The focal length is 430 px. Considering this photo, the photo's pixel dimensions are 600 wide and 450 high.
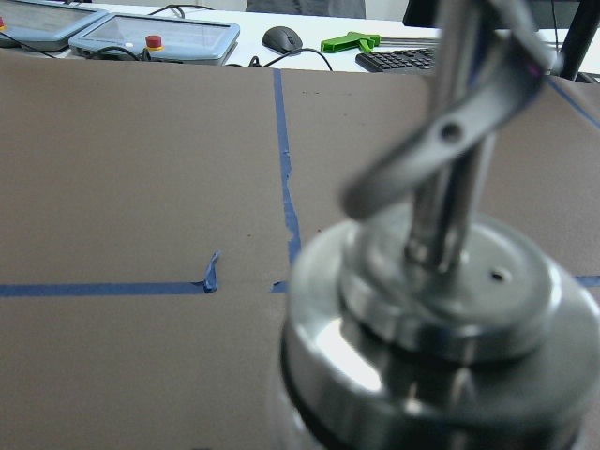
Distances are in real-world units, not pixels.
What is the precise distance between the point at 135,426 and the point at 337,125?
36.5 centimetres

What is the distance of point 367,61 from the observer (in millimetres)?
911

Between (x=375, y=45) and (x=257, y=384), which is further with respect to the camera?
(x=375, y=45)

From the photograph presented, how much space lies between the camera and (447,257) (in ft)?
0.45

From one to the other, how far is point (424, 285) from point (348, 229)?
3.4 cm

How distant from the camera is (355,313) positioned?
13.6 centimetres

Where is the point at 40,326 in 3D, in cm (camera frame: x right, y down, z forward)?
(-15.3, 6.0, 25.3)

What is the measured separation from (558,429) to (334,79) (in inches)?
21.09

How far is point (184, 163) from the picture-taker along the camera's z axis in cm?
39.9

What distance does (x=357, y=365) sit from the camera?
0.13 m

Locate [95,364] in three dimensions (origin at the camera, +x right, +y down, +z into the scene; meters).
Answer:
(-0.113, 0.077, 0.238)

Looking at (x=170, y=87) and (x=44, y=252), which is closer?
(x=44, y=252)

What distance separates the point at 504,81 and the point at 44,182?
365 millimetres

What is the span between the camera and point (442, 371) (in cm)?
12.4

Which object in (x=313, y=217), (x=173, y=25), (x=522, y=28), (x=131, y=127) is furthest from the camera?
(x=173, y=25)

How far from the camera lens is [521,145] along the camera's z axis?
0.48 metres

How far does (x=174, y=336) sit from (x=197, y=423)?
5.6 centimetres

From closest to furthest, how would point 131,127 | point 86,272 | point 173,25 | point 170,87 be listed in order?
point 86,272, point 131,127, point 170,87, point 173,25

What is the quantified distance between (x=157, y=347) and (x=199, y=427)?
0.06 meters

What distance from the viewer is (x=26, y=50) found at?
82.4 cm

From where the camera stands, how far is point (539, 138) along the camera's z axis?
50.3cm

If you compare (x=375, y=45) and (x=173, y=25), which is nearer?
(x=173, y=25)

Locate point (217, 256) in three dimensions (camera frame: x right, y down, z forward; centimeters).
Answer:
(-6.0, 2.3, 31.0)
